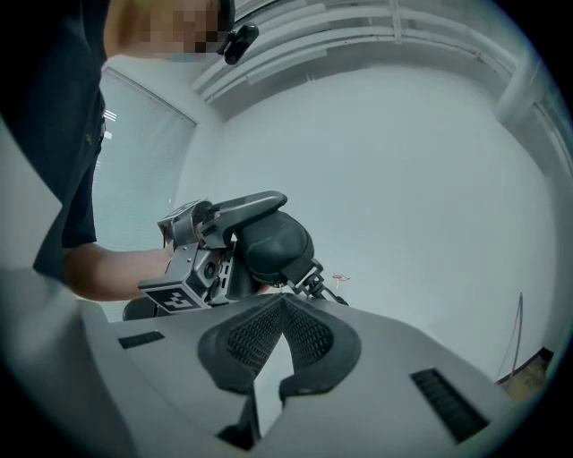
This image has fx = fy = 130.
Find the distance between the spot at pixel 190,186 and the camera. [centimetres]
~106.9 cm
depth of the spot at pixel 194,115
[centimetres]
~103.8 cm
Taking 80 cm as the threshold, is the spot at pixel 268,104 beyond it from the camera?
yes
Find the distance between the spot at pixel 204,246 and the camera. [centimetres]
~15.6 cm
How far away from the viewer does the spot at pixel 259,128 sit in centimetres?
~104.5 cm
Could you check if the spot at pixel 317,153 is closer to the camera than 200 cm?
yes
